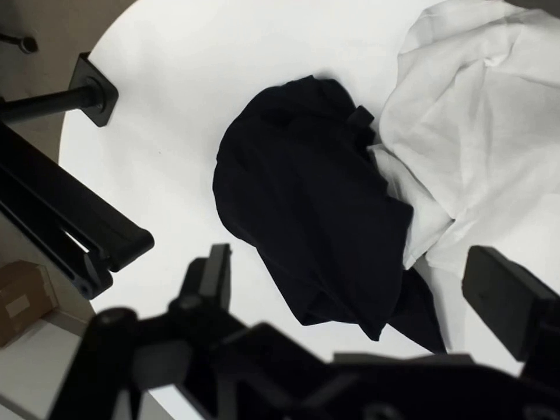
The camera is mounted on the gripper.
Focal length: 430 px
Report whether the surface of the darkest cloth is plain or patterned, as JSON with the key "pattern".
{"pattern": "plain"}
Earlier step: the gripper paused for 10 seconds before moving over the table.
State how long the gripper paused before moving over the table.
10 seconds
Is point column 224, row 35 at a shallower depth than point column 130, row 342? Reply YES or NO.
NO
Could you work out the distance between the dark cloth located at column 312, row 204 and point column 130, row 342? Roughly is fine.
369 mm
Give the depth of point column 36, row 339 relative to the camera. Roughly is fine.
2682 mm
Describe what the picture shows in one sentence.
A dark cloth and a white cloth lie crumpled on a white round-edged table, with black gripper parts in the foreground and a black arm-like fixture at the left.
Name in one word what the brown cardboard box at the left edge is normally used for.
Storage
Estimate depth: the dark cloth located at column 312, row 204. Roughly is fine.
458 mm
